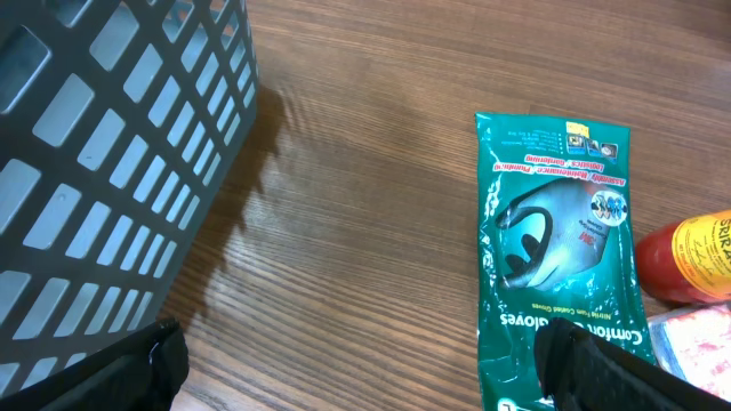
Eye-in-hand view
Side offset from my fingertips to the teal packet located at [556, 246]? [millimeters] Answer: right: 154
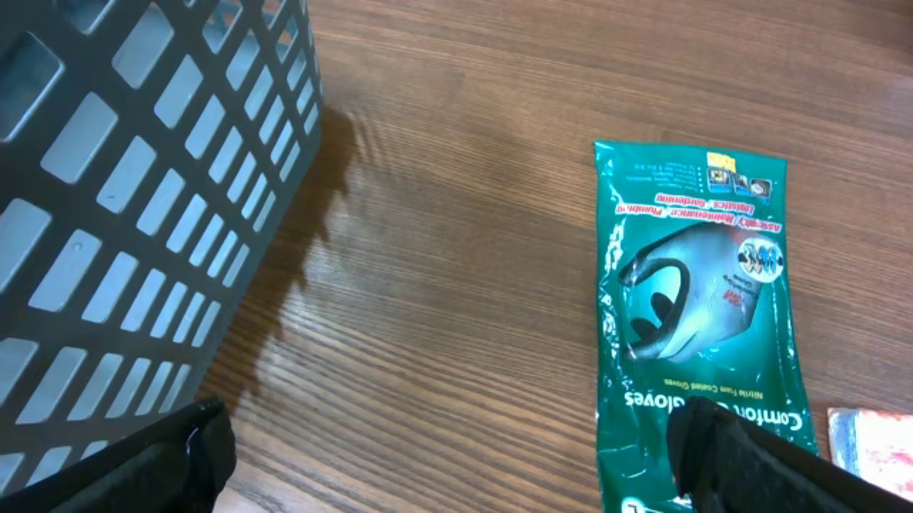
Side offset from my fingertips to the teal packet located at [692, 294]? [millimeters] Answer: right: 153
